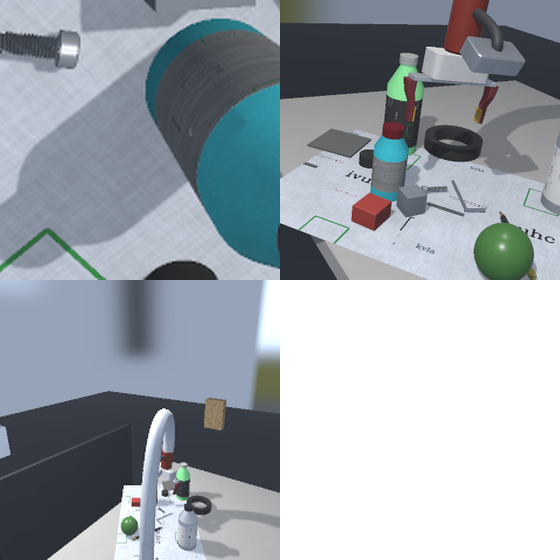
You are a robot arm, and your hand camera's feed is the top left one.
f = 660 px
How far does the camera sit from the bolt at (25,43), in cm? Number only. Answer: 20.8
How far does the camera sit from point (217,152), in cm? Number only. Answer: 16.7
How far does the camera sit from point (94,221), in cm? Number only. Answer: 25.3
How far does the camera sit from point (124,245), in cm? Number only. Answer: 26.0
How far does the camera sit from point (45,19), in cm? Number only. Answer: 21.6
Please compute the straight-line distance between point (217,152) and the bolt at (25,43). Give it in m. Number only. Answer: 0.077
